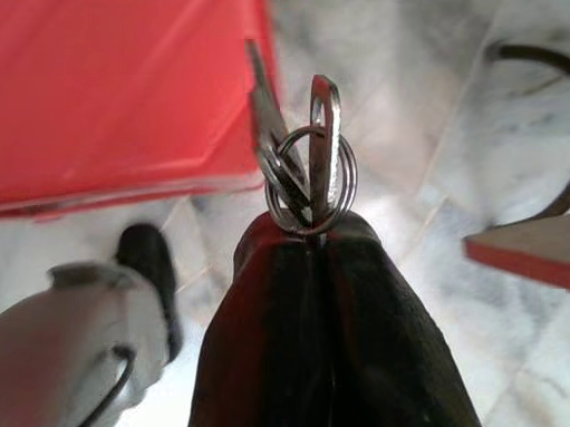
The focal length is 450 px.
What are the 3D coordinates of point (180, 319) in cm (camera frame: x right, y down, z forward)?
(-14.7, 14.8, 62.8)

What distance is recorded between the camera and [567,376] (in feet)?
2.43

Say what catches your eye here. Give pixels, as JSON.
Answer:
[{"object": "red stool", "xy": [80, 56]}]

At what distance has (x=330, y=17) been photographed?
0.61 meters

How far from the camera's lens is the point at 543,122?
682 millimetres

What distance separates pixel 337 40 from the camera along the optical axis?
613 millimetres

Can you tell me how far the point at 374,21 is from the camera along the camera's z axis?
0.62 metres

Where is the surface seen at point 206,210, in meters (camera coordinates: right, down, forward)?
(-0.109, -0.005, 0.616)

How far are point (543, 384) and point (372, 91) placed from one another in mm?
549

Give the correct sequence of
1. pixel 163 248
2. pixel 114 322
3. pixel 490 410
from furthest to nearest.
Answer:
1. pixel 490 410
2. pixel 163 248
3. pixel 114 322

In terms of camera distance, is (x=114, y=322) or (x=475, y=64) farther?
(x=475, y=64)

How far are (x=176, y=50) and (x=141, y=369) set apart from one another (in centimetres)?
22.6

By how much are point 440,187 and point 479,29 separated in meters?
0.24

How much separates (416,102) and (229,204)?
310mm

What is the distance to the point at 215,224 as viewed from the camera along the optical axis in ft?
2.03

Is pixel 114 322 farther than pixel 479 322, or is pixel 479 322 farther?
pixel 479 322

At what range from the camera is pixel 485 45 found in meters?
0.65

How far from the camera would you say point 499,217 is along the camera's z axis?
687mm
